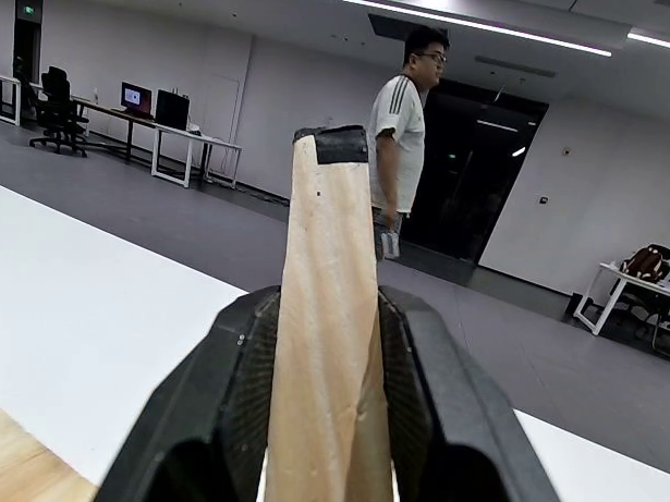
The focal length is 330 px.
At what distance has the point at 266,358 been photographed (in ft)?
0.248

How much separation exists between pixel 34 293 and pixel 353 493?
1.386 feet

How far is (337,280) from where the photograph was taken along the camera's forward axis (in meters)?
0.091

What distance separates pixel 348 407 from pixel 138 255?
53.5cm

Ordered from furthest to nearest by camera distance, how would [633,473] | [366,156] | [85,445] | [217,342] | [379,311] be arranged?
[633,473], [85,445], [366,156], [379,311], [217,342]

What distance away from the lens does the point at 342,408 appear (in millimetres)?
75

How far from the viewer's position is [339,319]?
0.085 metres

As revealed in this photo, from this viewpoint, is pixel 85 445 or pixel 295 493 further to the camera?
pixel 85 445

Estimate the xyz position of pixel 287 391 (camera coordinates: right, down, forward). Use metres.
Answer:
(-0.012, 0.034, 0.078)

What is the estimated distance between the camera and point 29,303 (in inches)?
12.88

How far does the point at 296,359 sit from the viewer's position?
0.266 feet

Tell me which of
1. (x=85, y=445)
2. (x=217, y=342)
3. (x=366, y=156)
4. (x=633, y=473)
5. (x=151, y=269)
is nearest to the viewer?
(x=217, y=342)

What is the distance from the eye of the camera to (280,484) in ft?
0.233

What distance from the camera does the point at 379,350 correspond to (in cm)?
8.2

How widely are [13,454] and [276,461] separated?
0.611 feet

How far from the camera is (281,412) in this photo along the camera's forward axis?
7.7 centimetres

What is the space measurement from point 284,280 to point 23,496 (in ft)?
0.591

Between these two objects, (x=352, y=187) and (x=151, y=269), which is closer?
(x=352, y=187)

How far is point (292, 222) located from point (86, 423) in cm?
23.3

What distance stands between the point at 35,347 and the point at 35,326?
0.116 ft

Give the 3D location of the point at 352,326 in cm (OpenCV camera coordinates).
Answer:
(0.4, 1.9, 8.4)

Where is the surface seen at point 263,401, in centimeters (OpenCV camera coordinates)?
(-1.6, 3.3, 7.1)
